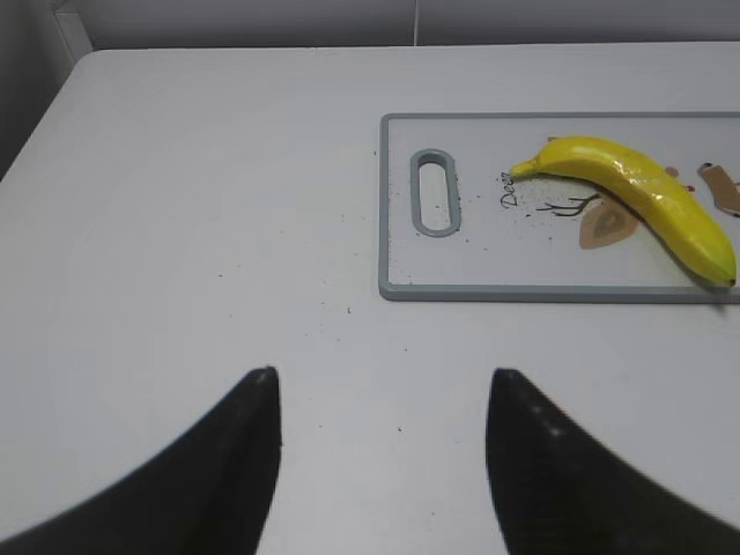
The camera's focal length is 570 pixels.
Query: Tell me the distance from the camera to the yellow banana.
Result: 45.0cm
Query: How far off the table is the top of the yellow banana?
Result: 3.9cm
